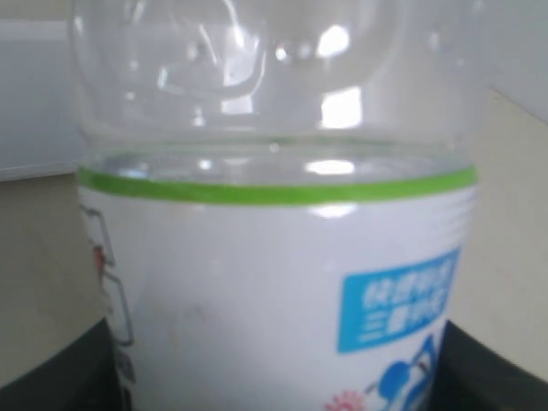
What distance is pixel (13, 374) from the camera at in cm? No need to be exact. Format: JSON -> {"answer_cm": 19}
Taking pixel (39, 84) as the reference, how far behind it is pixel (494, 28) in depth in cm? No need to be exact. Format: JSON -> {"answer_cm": 12}
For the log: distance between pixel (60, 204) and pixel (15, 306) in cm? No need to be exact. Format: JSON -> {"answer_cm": 7}
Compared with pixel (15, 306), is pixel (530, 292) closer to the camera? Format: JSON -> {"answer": false}
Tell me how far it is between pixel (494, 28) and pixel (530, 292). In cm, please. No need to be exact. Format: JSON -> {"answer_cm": 31}
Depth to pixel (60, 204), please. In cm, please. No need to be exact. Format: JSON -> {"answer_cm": 26}
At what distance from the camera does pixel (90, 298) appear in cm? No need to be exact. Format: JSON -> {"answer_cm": 22}
